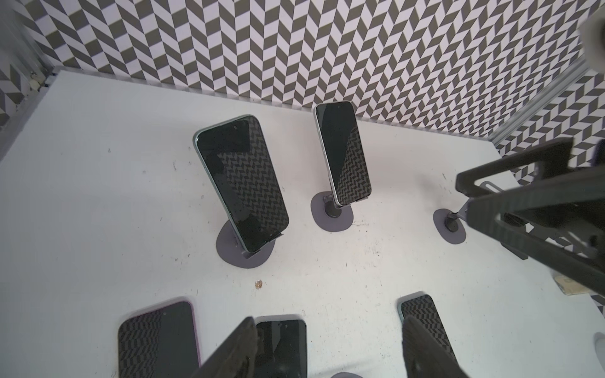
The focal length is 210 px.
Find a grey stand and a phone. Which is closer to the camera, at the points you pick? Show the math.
Grey stand: pixel (332, 218), depth ≈ 40.2 cm
Phone: pixel (230, 145), depth ≈ 22.0 cm
Comparison: 22.0 < 40.2
Answer: phone
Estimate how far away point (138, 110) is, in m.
0.383
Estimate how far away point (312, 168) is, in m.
0.446
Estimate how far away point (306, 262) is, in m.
0.346
